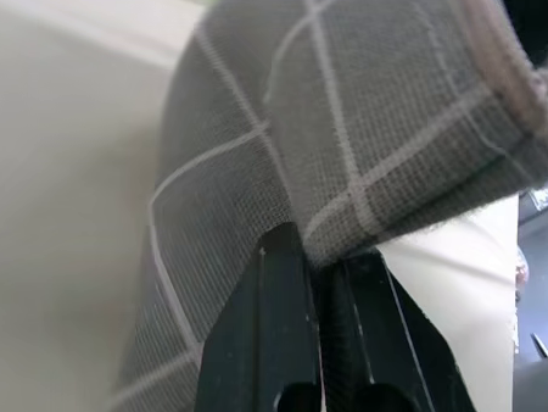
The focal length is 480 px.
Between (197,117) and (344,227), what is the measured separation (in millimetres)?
70

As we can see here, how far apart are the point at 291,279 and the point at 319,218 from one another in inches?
0.46

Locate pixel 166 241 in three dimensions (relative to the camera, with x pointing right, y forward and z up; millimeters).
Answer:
(-27, 119, -9)

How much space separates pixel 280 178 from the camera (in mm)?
102

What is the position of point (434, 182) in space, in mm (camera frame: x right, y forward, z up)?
(22, 66, 3)

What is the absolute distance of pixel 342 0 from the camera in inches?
3.68

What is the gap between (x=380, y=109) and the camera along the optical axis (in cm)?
7.4

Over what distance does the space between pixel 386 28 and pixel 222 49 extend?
5.6 centimetres

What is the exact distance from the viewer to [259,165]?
0.11 metres

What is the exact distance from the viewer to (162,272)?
115 mm

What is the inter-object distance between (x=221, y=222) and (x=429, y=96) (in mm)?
58

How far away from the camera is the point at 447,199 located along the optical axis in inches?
2.66

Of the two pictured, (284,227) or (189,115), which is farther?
(189,115)

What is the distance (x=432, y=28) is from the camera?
0.07 meters

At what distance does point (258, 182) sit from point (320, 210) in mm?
35

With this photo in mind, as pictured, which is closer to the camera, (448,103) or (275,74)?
(448,103)

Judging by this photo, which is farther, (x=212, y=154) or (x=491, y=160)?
(x=212, y=154)

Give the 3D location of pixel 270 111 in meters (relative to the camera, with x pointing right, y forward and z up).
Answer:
(-0.001, 0.106, 0.021)

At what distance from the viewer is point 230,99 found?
12.0cm

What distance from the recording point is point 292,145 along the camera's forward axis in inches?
3.58

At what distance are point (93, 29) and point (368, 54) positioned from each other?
17.6 cm
